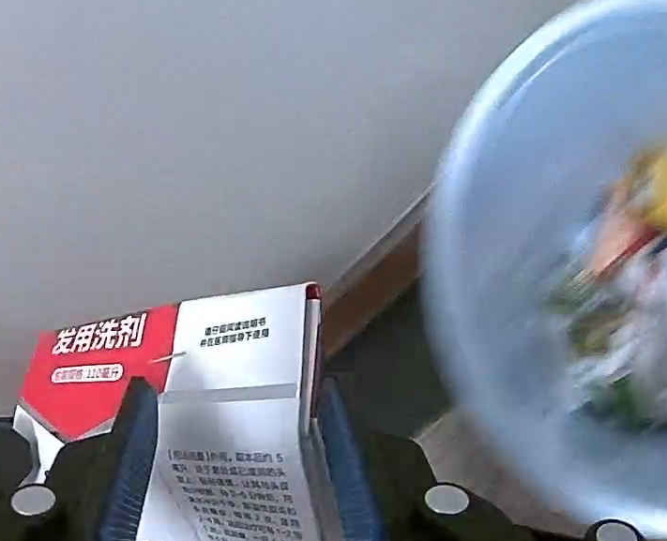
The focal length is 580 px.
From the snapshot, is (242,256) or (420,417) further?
(420,417)

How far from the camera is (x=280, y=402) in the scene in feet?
0.37

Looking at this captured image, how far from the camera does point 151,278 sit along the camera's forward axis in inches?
13.45

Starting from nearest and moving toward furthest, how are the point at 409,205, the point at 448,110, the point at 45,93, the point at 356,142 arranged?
the point at 45,93, the point at 356,142, the point at 448,110, the point at 409,205

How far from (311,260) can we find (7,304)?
0.22 meters

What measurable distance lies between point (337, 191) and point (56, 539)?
334 millimetres

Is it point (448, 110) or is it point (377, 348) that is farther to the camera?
point (377, 348)

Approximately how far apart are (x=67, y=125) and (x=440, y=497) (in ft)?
0.71

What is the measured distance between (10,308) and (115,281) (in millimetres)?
65

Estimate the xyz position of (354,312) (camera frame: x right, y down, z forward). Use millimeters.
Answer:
(19, 37, 517)

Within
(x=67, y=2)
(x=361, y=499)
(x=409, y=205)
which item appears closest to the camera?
(x=361, y=499)

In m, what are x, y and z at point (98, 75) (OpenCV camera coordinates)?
(-0.095, -0.081, 0.215)

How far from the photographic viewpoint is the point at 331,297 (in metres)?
0.51

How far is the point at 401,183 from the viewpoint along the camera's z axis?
0.42 metres

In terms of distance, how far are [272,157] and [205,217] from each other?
5.1 centimetres

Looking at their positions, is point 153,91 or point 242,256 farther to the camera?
point 242,256

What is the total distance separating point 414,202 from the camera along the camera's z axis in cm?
45.9

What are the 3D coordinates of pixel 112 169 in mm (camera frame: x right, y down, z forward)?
(-104, -48, 259)

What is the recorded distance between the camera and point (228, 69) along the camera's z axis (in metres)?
0.25

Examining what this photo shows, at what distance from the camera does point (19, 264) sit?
0.27 meters

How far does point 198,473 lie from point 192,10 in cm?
18.3

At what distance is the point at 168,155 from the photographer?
0.27 meters

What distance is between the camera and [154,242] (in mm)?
317
